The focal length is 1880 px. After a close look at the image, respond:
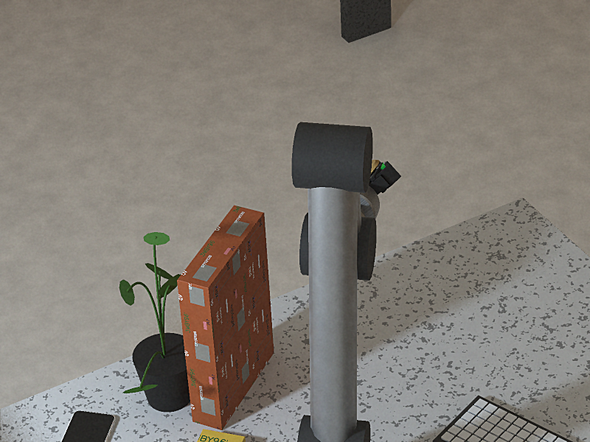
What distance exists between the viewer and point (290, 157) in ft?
15.966

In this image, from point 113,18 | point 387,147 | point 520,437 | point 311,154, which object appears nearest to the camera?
point 311,154

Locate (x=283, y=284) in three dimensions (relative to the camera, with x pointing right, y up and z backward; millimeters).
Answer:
(-27, -152, -4469)

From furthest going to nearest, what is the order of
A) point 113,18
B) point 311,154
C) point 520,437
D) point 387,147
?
point 113,18
point 387,147
point 520,437
point 311,154

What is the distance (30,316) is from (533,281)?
59.32 inches

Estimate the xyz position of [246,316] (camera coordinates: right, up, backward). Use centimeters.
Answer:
(-7.9, -15.6, -306.8)

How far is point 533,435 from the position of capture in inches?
118.89

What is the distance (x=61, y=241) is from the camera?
4634mm

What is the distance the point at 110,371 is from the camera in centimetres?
320.8

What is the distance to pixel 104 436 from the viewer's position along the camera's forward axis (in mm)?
3074

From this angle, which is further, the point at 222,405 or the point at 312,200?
the point at 222,405

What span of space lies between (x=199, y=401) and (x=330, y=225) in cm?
55.6

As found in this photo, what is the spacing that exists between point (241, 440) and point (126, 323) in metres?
1.400

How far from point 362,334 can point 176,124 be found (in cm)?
186.0

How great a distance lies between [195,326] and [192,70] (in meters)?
2.324

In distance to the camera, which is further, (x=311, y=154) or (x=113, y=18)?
(x=113, y=18)

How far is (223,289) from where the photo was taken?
116.19 inches

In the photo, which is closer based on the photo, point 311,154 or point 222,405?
point 311,154

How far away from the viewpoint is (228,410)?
3092 millimetres

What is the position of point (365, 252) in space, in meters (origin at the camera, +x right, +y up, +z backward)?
(0.101, -0.045, -2.704)

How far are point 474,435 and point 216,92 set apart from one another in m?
2.253

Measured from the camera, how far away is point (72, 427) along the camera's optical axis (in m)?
3.094

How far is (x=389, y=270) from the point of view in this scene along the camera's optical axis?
3.384m
